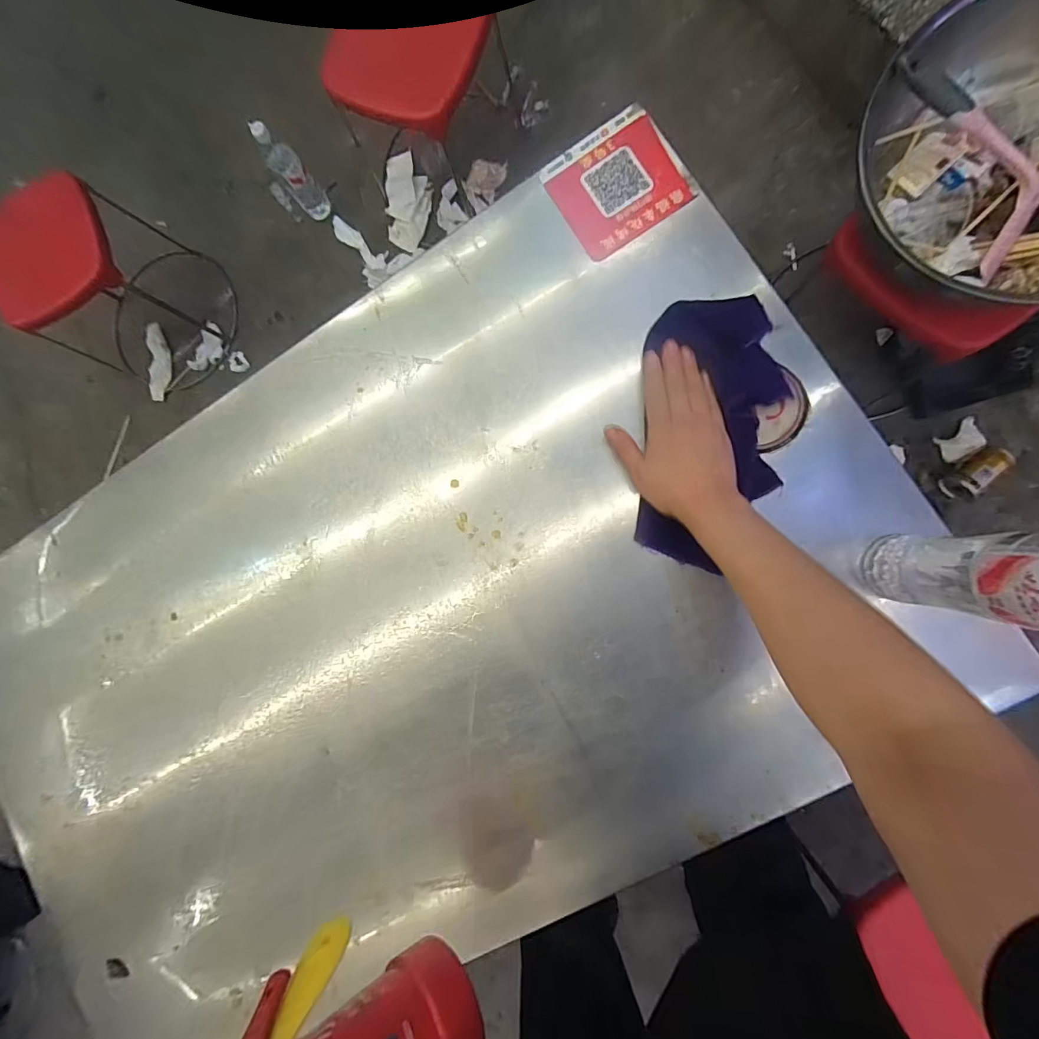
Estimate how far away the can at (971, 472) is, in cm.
80.1
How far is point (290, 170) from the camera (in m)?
0.96
